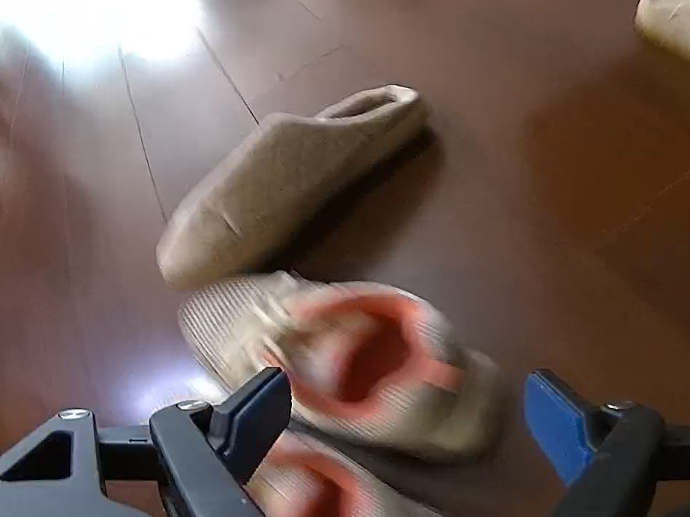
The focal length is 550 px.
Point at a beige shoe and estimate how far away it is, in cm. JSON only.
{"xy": [292, 163], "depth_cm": 42.4}
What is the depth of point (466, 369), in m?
0.319
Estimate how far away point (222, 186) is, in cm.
41.3
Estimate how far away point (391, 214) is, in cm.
46.4
